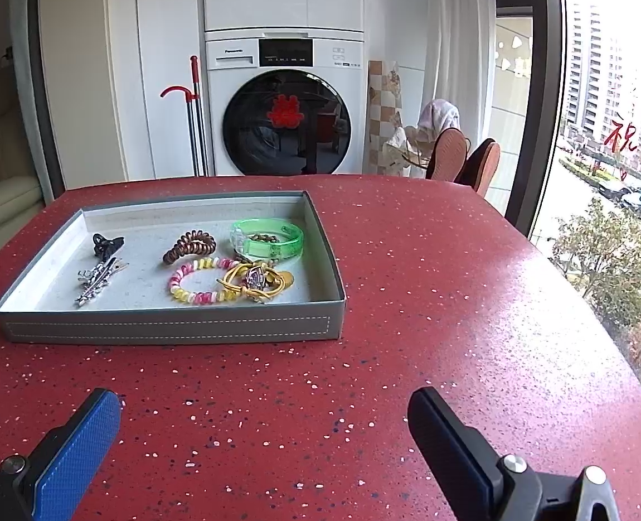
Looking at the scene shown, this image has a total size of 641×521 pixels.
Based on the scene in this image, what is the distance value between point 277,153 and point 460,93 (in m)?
0.757

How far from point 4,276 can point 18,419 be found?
0.247 metres

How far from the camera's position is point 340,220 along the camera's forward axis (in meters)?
0.429

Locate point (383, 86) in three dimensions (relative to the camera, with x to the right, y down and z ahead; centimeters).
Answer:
(28.4, -72.2, 129.0)

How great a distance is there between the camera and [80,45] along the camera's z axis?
72.4cm

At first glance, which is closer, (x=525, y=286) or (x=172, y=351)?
(x=172, y=351)

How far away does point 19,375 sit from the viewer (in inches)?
7.11

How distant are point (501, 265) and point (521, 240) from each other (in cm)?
10.1

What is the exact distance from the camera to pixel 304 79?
1175mm

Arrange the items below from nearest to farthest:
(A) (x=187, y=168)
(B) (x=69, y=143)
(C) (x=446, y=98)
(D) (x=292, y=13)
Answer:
(B) (x=69, y=143), (D) (x=292, y=13), (C) (x=446, y=98), (A) (x=187, y=168)

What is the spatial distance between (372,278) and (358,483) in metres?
0.200

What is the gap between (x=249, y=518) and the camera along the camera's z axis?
0.135 m

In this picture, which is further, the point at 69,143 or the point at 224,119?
the point at 224,119

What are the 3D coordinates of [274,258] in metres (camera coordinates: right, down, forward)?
(-0.043, -0.002, 0.319)

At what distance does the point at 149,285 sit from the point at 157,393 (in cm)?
12.1

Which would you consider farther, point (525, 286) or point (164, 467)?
point (525, 286)

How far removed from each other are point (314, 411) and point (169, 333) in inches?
4.58

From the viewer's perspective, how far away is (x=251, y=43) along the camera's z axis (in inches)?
42.26

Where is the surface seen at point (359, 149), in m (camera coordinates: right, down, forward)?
(0.172, -0.461, 1.381)

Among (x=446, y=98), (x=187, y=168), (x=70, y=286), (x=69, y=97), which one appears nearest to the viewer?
(x=70, y=286)

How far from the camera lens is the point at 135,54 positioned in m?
1.016

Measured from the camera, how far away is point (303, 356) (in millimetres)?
237

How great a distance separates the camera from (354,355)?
0.792ft
